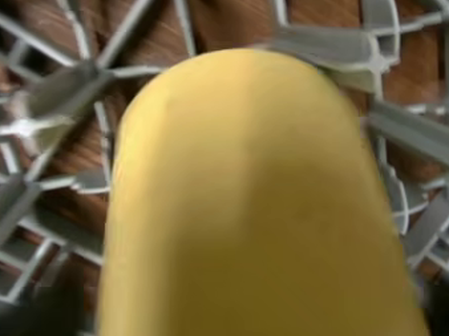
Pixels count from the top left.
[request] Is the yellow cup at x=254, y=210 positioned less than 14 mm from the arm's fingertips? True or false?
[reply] False
